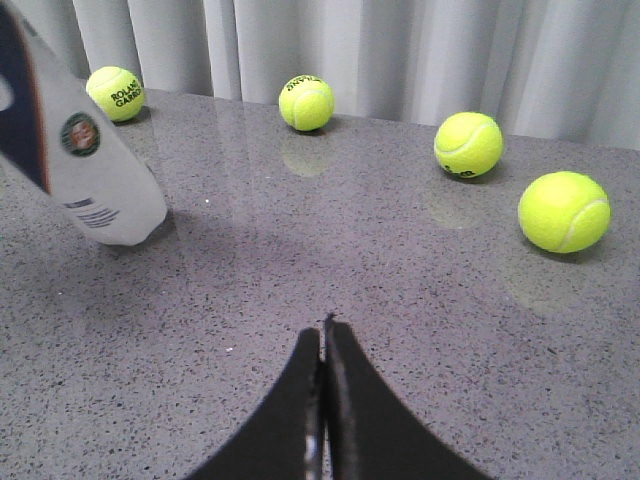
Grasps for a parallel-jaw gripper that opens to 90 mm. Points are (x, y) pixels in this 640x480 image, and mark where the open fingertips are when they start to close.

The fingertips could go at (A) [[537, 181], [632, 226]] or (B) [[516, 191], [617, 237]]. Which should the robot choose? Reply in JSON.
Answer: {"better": "B", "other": "slips"}

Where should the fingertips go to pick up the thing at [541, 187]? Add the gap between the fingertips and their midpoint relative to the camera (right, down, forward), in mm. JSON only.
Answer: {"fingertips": [[508, 208], [619, 221]], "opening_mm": 84, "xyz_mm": [202, -11, 407]}

